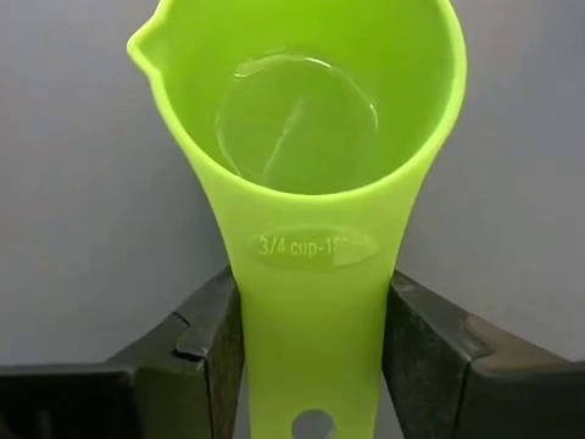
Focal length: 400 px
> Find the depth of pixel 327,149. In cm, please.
Estimated at 13.8 centimetres.
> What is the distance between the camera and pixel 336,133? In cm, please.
It's 13.7 centimetres away.
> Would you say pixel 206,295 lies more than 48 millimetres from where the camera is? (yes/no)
yes
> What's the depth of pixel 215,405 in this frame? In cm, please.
6.7 centimetres, roughly.
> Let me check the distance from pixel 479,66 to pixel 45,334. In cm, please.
They're about 19.8 centimetres apart.
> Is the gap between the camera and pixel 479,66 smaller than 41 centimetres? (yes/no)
yes
